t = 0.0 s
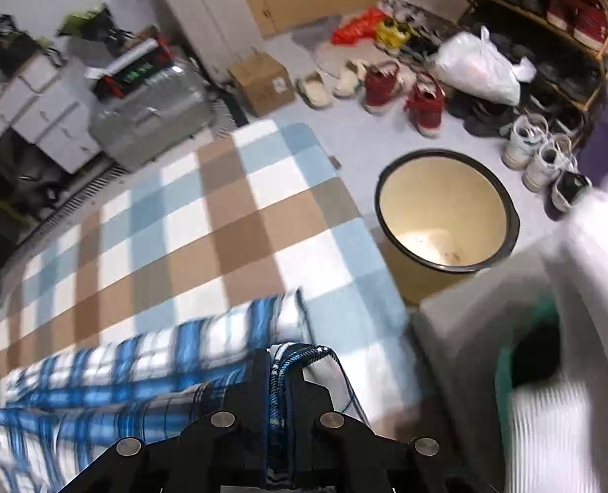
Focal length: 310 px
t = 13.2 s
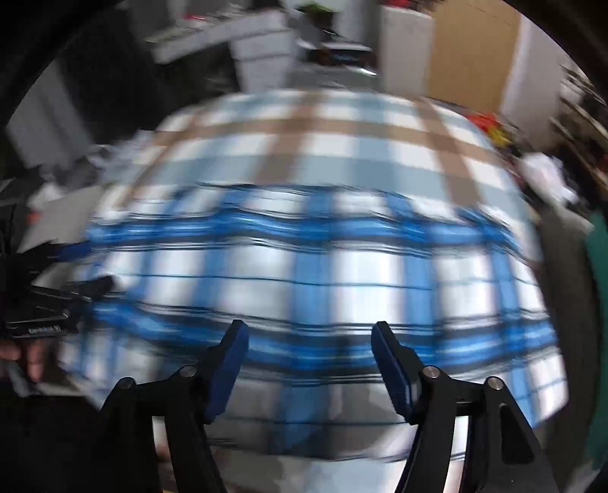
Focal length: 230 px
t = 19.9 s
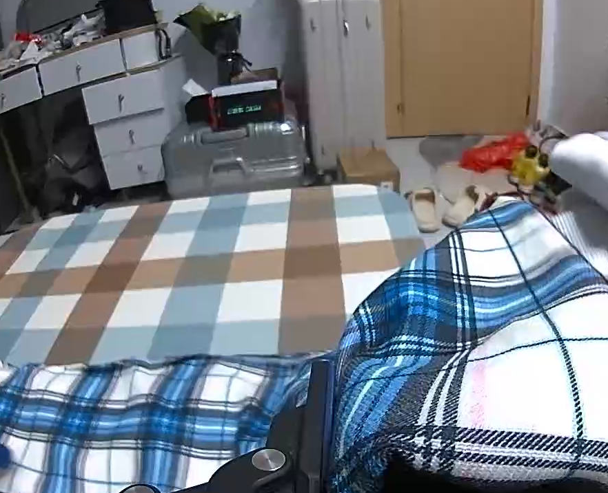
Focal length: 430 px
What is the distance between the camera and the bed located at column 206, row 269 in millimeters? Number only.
490
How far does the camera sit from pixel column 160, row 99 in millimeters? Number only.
1505
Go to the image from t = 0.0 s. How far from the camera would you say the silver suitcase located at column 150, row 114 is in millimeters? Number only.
963
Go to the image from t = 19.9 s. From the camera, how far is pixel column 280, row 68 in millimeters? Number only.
1863
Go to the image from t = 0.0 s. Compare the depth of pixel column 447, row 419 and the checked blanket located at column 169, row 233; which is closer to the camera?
pixel column 447, row 419
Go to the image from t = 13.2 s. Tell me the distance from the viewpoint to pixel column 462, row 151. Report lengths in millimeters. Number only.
321
